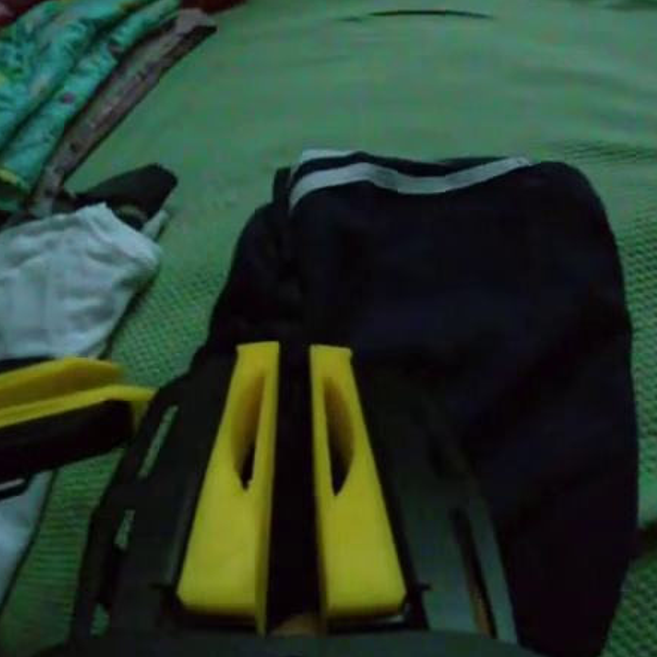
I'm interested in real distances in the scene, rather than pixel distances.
Query: What distance is there between the point at <544, 57> and the point at <343, 583>? Roughly is fine.
Result: It's about 548 millimetres.
Query: What distance is there between the point at <584, 341> and the point at <148, 218>? Roughly is fine.
Result: It's about 348 millimetres.
Query: What distance is there between the point at <51, 87> and the point at <370, 96>? Roughly is fine.
Result: It's about 452 millimetres.
